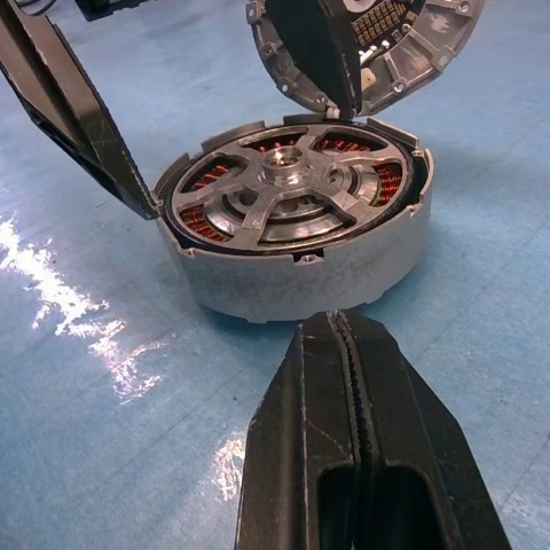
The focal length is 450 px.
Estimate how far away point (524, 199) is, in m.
0.181
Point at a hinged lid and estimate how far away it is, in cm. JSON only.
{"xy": [424, 46], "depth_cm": 16.8}
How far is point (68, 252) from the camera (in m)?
0.209
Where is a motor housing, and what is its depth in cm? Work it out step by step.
Position in the image: (299, 282)
Endpoints: (168, 239), (431, 195)
Size in the image = sqrt((431 - 168)^2 + (239 - 195)^2) = 267 px
True size ≈ 8.4 cm
Depth = focal length * true size / size in the image = 450 * 8.4 / 267 = 14.2 cm
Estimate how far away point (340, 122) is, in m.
0.185
